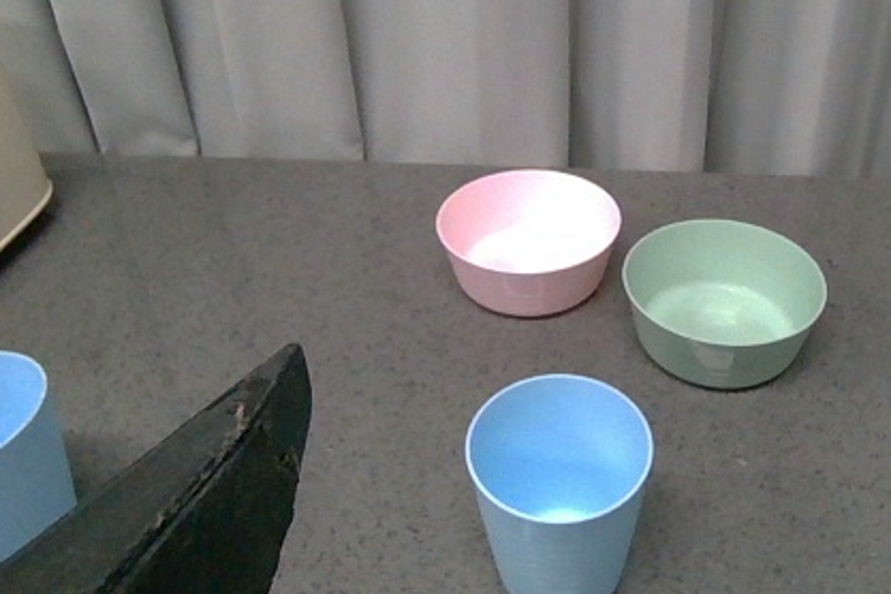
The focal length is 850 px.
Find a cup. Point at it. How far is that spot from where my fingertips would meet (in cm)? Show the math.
Where the fingertips would meet: pixel (638, 368), depth ≈ 10.0 cm
Cup: pixel (558, 445), depth ≈ 39.4 cm
Forward = object depth - fingertip depth = 39.4 - 10.0 = 29.4 cm
Right of the fingertips ≈ -1.4 cm
Down from the fingertips ≈ 10.2 cm
Total distance = √(forward² + right² + down²) = √(29.4² + (-1.4)² + 10.2²) = 31.2 cm
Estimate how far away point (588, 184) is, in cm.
59.4
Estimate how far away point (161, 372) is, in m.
0.50
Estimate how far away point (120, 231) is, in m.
0.62
